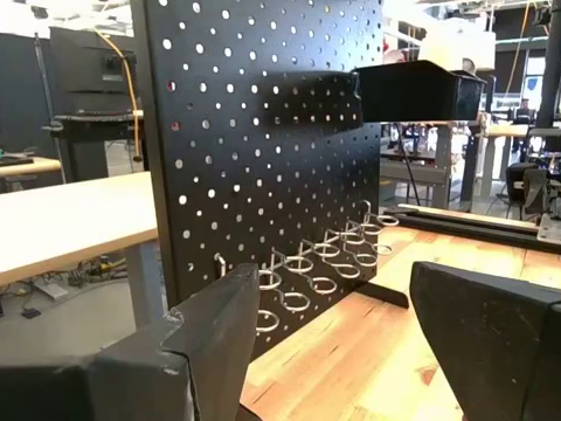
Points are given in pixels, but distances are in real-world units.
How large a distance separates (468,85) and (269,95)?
0.19 m

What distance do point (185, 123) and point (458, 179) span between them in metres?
2.75

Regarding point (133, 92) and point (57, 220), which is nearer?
point (57, 220)

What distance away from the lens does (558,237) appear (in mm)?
644

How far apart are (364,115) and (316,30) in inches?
3.82

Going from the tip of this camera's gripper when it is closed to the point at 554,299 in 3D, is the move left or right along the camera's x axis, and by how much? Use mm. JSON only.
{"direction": "right", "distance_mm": 27}

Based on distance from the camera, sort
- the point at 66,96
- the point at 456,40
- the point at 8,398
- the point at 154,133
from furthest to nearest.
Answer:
the point at 66,96 → the point at 456,40 → the point at 154,133 → the point at 8,398

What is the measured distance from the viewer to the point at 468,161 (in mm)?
2510

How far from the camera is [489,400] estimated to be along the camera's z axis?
0.231ft

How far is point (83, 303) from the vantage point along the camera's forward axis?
223.8 centimetres

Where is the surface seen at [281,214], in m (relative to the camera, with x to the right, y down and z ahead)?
(0.001, 0.004, 0.358)

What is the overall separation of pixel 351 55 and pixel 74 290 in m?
2.50

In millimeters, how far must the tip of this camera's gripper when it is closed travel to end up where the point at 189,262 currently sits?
201

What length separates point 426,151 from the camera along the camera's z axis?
2434 mm

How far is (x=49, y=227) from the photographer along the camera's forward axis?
87.9 centimetres

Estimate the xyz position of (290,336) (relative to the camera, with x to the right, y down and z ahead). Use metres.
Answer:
(0.012, 0.141, 0.424)

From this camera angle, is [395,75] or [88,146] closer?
[395,75]

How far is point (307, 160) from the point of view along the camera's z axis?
14.77 inches

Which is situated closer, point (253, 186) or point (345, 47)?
point (253, 186)

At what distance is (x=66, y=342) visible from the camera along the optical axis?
6.120 feet

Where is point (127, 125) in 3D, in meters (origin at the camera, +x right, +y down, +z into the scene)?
(-1.031, -0.576, 2.651)

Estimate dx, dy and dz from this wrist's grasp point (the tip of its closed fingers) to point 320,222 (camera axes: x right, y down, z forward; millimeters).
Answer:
(26, -7, 299)

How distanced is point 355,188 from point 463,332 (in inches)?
14.88

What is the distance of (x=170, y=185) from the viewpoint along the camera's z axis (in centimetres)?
27.1

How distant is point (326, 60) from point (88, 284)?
252.8 cm

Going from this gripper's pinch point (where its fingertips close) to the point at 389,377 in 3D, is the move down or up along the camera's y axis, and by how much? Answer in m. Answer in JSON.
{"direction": "down", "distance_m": 0.142}

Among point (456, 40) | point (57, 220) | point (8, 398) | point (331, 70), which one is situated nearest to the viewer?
point (8, 398)
